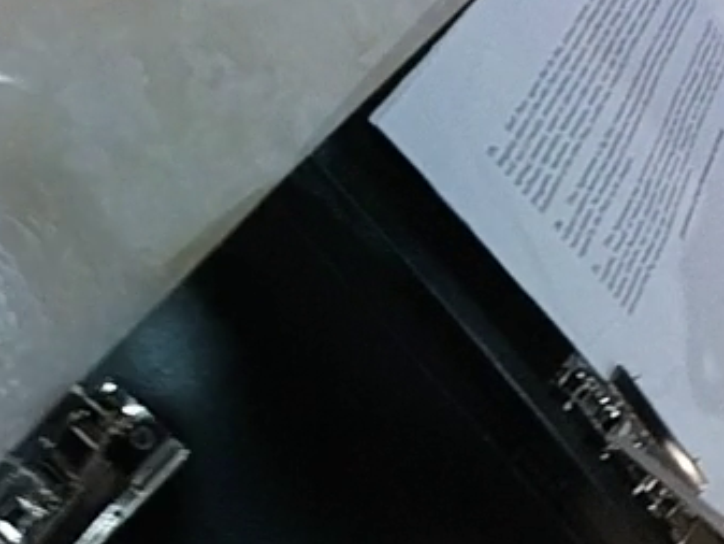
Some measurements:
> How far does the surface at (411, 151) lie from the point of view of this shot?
~22.4 centimetres
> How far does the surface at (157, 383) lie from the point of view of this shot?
~18.5 centimetres
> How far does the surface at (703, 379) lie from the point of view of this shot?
~27.6 centimetres
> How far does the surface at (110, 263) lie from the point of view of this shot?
~18.7 centimetres
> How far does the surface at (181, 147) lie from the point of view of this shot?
~20.0 centimetres
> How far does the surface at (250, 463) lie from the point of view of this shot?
~19.3 centimetres
